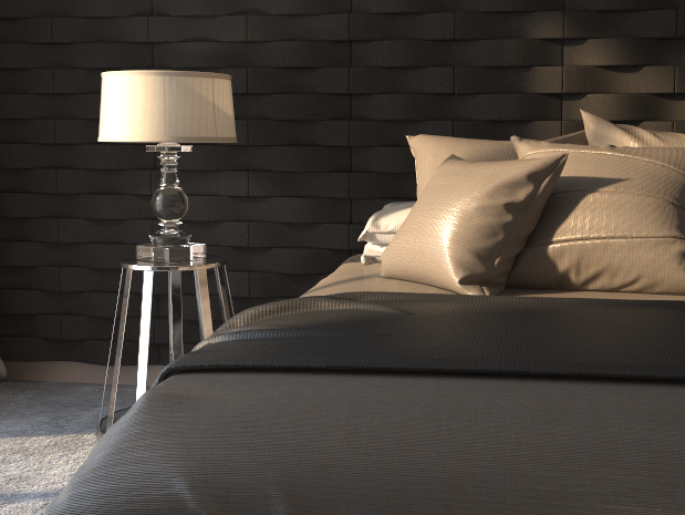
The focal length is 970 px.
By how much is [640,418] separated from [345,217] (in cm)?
229

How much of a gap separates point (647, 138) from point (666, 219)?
0.51 metres

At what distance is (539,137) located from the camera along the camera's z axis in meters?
3.58

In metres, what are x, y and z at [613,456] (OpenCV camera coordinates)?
(0.43, 0.32, 1.54)

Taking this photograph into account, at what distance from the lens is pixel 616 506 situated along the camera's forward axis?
1.50 metres

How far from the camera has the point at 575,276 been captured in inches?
102

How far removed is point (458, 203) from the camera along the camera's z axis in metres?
2.61

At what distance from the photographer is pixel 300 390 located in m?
1.78

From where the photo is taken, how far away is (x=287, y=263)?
3824 millimetres

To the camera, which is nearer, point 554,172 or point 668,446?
point 668,446

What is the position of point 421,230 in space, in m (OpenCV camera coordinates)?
(0.22, -0.07, 2.67)

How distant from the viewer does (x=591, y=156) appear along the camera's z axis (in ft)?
8.90

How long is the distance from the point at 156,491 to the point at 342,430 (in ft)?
1.07

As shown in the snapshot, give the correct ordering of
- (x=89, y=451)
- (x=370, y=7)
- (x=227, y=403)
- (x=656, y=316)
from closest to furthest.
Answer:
(x=227, y=403), (x=656, y=316), (x=89, y=451), (x=370, y=7)

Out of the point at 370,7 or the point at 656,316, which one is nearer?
the point at 656,316

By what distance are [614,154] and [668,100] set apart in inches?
37.3

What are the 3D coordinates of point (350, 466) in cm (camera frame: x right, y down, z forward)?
(1, 34, 161)

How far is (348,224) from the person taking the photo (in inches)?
148

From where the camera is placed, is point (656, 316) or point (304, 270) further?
point (304, 270)

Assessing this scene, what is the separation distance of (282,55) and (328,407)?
228cm

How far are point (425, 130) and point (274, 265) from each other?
0.80m

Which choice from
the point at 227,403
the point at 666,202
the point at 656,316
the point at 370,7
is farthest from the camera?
the point at 370,7

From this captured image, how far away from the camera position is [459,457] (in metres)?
1.58
